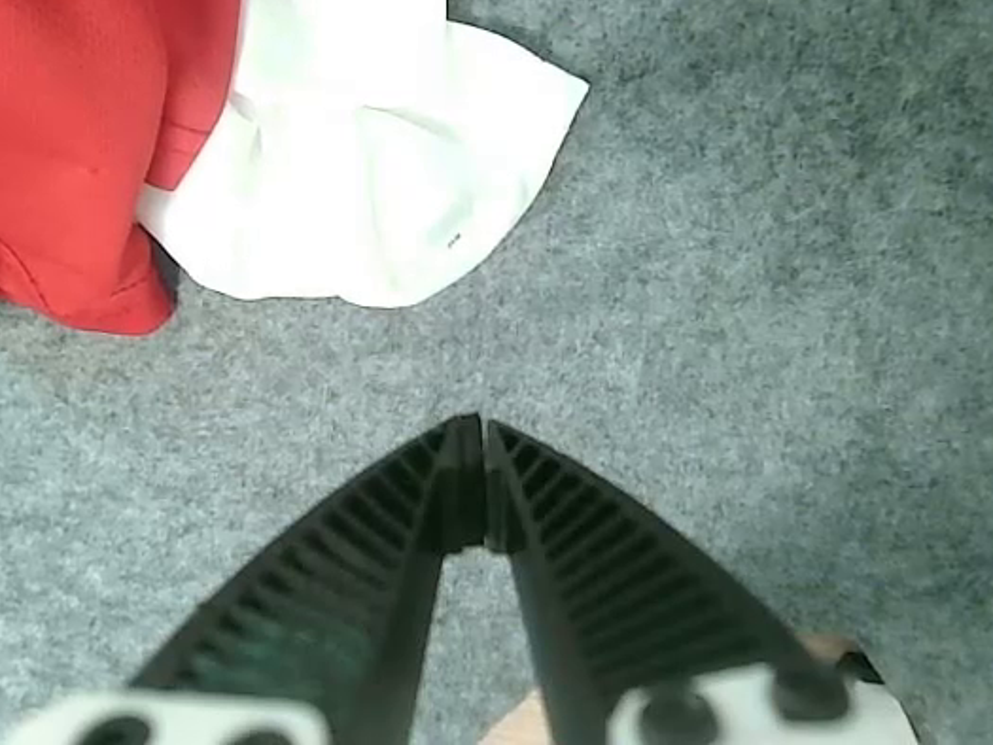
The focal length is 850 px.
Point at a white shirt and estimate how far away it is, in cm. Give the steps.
Position in the image: (369, 159)
Endpoints: (241, 34), (560, 147)
Size in pixels = √((560 − 241)² + (147 − 34)²) = 338 px
Physical size ≈ 7.8 cm
Depth = focal length × physical size / size in pixels = 850 × 7.8 / 338 = 19.6 cm
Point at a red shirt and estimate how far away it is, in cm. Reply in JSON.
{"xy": [65, 65], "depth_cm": 15.4}
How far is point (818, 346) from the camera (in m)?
0.225
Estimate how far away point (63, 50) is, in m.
0.152
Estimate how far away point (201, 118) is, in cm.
18.5
